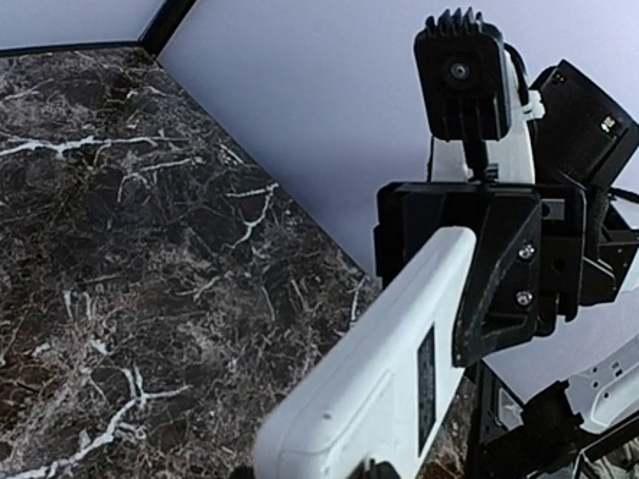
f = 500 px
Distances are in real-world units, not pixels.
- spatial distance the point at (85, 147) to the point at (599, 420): 0.606 m
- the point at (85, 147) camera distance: 0.453 m
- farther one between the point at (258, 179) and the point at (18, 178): the point at (258, 179)
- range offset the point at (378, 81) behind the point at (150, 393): 0.324 m
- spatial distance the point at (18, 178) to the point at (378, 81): 0.480 m
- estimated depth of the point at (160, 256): 0.434 m
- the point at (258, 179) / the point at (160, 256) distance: 0.243 m
